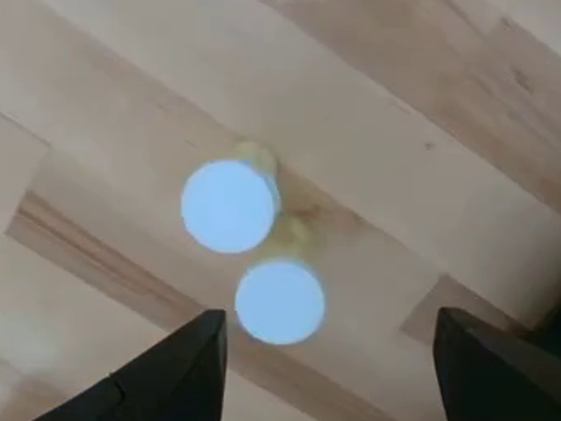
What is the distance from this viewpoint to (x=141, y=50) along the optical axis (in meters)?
0.20

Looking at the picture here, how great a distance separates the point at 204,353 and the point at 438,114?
152 millimetres

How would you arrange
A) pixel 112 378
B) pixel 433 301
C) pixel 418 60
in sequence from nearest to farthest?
pixel 112 378, pixel 418 60, pixel 433 301

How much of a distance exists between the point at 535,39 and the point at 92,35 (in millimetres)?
161

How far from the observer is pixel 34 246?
0.22 meters

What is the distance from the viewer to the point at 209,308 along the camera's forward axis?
9.03 inches

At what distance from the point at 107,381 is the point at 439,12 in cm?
17.5

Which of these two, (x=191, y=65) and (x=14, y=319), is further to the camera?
(x=14, y=319)

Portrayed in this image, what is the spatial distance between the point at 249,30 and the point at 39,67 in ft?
0.26

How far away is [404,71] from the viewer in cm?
20.2

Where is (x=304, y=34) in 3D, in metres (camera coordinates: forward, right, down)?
(0.200, 0.009, -0.064)

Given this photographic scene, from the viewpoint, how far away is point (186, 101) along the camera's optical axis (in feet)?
0.68

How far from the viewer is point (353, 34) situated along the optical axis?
0.655ft

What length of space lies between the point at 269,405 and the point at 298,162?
0.11m

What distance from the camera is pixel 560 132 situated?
206mm

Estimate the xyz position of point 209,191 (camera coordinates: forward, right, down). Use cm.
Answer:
(14.8, -1.9, -0.5)

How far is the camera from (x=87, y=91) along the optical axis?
20.8cm

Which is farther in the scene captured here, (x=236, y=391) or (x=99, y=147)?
(x=236, y=391)

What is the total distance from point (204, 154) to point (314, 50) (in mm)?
57

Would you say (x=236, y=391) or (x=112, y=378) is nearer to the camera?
(x=112, y=378)

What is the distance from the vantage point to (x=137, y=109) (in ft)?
0.69

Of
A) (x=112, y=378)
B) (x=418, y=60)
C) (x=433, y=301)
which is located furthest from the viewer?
(x=433, y=301)

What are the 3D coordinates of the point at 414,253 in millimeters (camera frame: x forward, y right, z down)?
(220, 55, 18)
